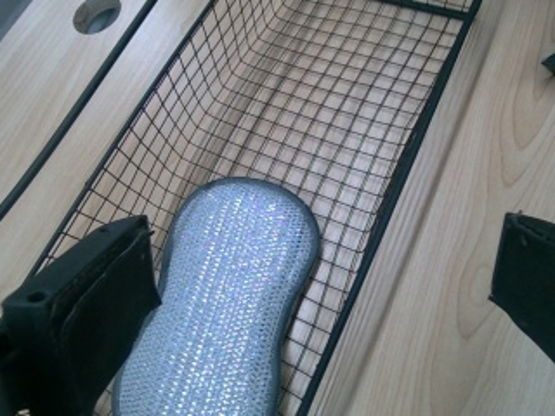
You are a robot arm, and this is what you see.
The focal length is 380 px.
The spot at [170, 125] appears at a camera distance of 29.1 centimetres.
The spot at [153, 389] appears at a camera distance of 21.1 centimetres.
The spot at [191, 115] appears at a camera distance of 29.1 centimetres.
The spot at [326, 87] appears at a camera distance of 27.8 centimetres.
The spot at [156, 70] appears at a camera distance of 31.6 centimetres.
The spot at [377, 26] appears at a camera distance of 28.8 centimetres.
